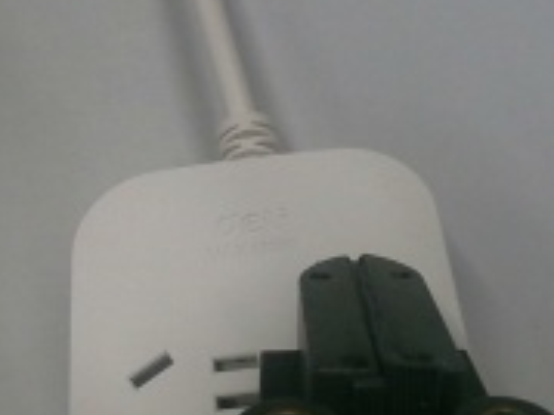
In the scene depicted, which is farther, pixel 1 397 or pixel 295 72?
pixel 295 72

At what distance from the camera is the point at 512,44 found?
18.0 cm

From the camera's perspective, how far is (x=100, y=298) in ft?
0.387

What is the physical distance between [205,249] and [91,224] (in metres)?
0.022

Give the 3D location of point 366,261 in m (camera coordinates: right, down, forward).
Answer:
(0.012, 0.008, 0.093)

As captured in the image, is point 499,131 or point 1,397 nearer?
point 1,397

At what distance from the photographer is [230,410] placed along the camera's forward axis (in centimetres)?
10.7

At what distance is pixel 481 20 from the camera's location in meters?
0.185

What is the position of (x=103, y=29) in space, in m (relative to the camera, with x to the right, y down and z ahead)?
(-0.048, -0.048, 0.190)

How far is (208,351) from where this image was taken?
0.369 feet

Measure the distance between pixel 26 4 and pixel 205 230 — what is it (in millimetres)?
111

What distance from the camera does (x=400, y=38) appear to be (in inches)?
7.22

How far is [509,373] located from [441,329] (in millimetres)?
70

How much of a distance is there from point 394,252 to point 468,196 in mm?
48

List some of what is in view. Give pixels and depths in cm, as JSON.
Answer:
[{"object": "flat white plastic power strip", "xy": [246, 258], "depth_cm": 12.0}]

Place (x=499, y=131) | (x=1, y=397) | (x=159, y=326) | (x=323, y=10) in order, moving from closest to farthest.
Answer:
(x=159, y=326)
(x=1, y=397)
(x=499, y=131)
(x=323, y=10)

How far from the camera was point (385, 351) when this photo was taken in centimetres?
7.4

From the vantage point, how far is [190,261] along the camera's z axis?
4.74 inches
